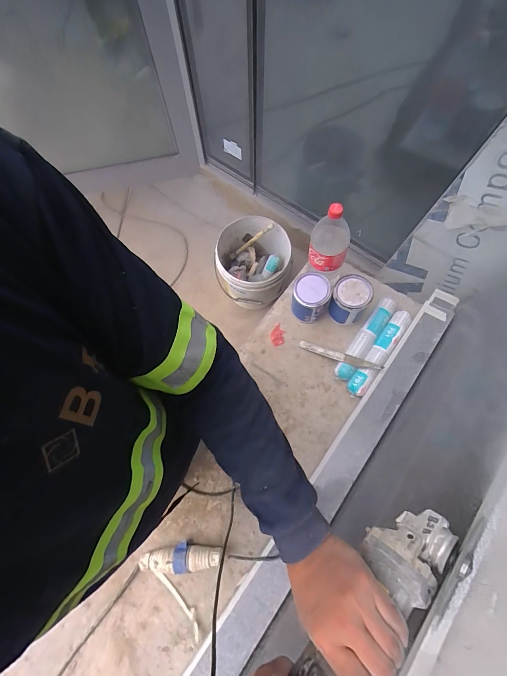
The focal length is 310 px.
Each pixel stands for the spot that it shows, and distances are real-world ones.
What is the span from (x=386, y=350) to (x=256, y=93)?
85.9cm

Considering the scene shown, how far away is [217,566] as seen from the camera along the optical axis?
72.1cm

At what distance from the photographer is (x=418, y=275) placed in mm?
1077

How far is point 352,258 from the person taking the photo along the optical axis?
1322 mm

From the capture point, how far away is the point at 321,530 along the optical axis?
1.133 ft

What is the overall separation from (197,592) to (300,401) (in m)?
0.511

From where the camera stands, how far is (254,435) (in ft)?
1.082

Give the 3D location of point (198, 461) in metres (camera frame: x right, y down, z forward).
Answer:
(-0.146, 0.330, 0.826)

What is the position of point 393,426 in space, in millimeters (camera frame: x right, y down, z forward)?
(346, 218, 762)

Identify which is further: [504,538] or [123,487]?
[504,538]

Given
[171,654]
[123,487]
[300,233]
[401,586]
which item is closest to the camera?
[123,487]

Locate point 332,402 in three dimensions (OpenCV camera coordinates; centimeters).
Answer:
(21.3, 17.6, 83.6)

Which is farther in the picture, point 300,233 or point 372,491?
point 300,233

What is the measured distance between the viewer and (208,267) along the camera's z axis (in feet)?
5.348

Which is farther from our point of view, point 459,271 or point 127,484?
point 459,271

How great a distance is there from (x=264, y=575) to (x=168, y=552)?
22.9cm

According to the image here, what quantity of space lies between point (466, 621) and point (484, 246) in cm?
86.3

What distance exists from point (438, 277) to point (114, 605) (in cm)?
129.6

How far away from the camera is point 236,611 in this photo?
2.212 ft

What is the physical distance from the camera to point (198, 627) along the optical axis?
698mm

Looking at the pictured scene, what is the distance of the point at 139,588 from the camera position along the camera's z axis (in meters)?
0.739

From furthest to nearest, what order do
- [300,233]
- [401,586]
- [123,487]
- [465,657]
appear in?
1. [300,233]
2. [465,657]
3. [401,586]
4. [123,487]

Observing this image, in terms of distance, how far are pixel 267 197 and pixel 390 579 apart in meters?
1.403
